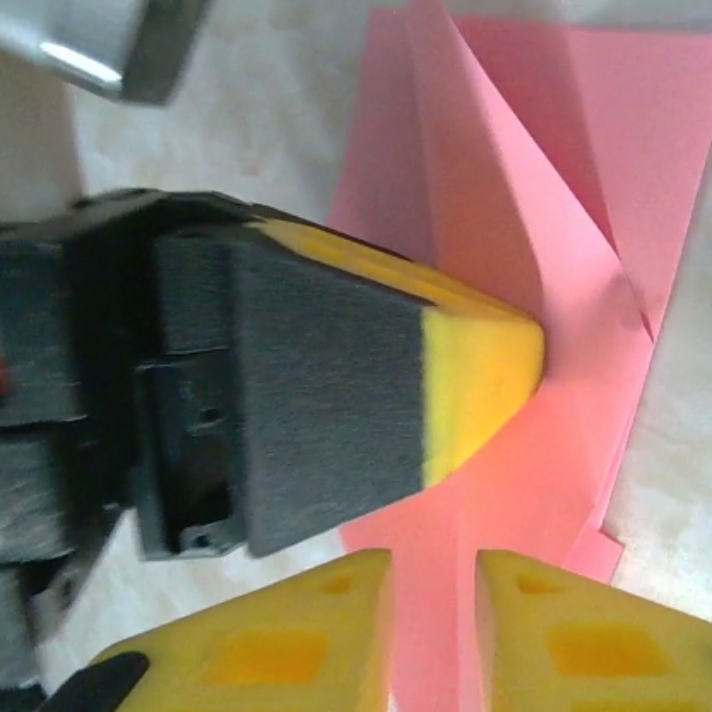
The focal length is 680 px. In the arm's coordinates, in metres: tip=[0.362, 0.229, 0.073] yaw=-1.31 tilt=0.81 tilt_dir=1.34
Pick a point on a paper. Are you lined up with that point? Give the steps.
Paper: at (528, 158)
Spot straight below the gripper: (635, 477)
Error right in the picture ≈ -0.026 m
Error up in the picture ≈ 0.067 m
Picture right, in the arm's axes = (cos(yaw), sin(yaw)) = (cos(-1.31), sin(-1.31)) = (0.258, -0.966)
Picture up, in the arm's axes = (-sin(yaw), cos(yaw)) = (0.966, 0.258)
Move = error right * picture right + error up * picture up = -0.026 * (0.258, -0.966) + 0.067 * (0.966, 0.258) = (0.058, 0.042) m
Goal = tip + move = (0.362, 0.229) + (0.058, 0.042) = (0.420, 0.271) m
Distance to move = sqrt(0.058^2 + 0.042^2) = 0.072 m
Lined up (within 0.02 m)? 0.072 >= 0.02, so no
